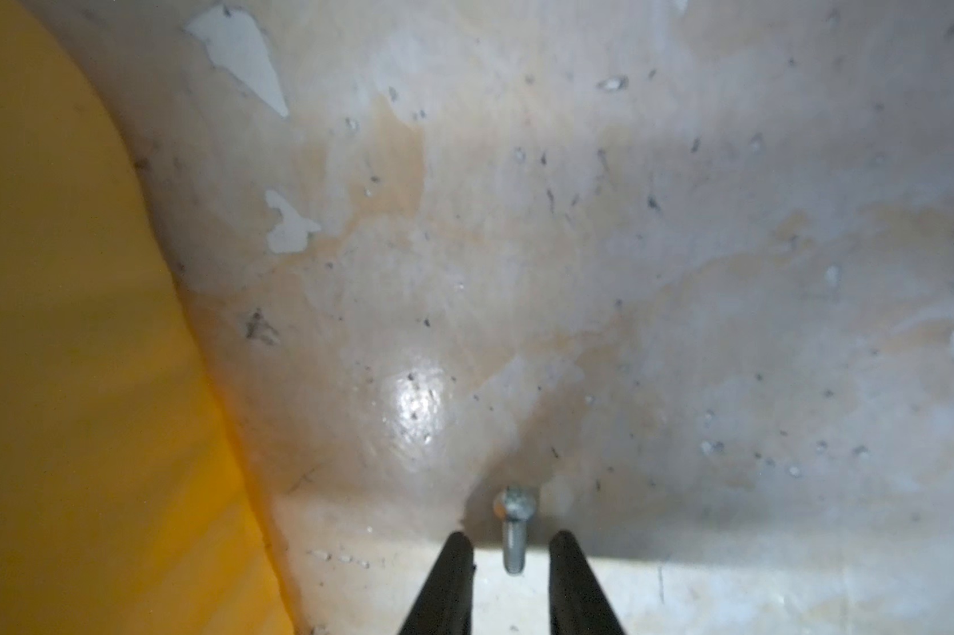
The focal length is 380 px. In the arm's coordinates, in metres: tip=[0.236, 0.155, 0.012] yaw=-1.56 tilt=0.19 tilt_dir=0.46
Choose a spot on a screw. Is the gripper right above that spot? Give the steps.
Screw: at (514, 503)
Going straight down, the gripper lands at: (492, 546)
Gap right in the picture ≈ 0.005 m
Gap up in the picture ≈ 0.014 m
Picture right, in the arm's axes = (cos(yaw), sin(yaw)) = (cos(-1.56), sin(-1.56)) = (0.011, -1.000)
Picture up, in the arm's axes = (-sin(yaw), cos(yaw)) = (1.000, 0.011)
Move = gap right × picture right + gap up × picture up = 0.005 × (0.011, -1.000) + 0.014 × (1.000, 0.011) = (0.014, -0.005) m
Target = tip + move = (0.236, 0.155) + (0.014, -0.005) = (0.250, 0.150) m
Distance to move = √(0.014² + (-0.005)²) = 0.015 m
Lined up (within 0.02 m)? 0.015 < 0.02, so yes
